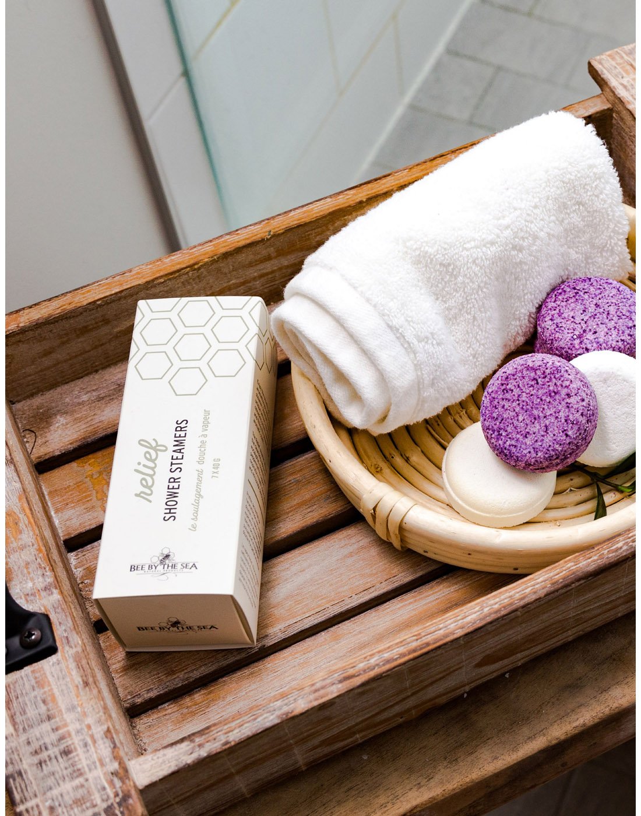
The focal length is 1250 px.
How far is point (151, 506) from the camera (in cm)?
48.6
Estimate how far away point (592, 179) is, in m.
0.518
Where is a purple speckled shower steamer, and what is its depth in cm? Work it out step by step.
Position in the image: (538, 413)
Opposite edges: (536, 354), (541, 472)
Size in pixels = √((541 - 536)² + (472 - 354)²) = 118 px
Actual size ≈ 4.6 cm
Depth = focal length × actual size / size in pixels = 1250 × 4.6 / 118 = 48.7 cm
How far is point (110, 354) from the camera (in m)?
0.579
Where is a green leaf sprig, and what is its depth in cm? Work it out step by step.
Position in the image: (610, 484)
Opposite edges: (594, 520), (635, 451)
Size in pixels = √((635 - 594)² + (520 - 451)²) = 80 px
Actual size ≈ 3.2 cm
Depth = focal length × actual size / size in pixels = 1250 × 3.2 / 80 = 50.0 cm
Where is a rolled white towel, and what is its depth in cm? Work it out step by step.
Position in the image: (453, 271)
Opposite edges: (312, 379), (608, 154)
Size in pixels = √((608 - 312)² + (379 - 154)²) = 372 px
Actual size ≈ 15.1 cm
Depth = focal length × actual size / size in pixels = 1250 × 15.1 / 372 = 50.7 cm
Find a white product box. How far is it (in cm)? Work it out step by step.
Position in the image: (189, 478)
Opposite edges: (169, 650), (211, 297)
Size in pixels = √((211 - 169)² + (650 - 297)²) = 355 px
Actual size ≈ 14.0 cm
Depth = focal length × actual size / size in pixels = 1250 × 14.0 / 355 = 49.3 cm
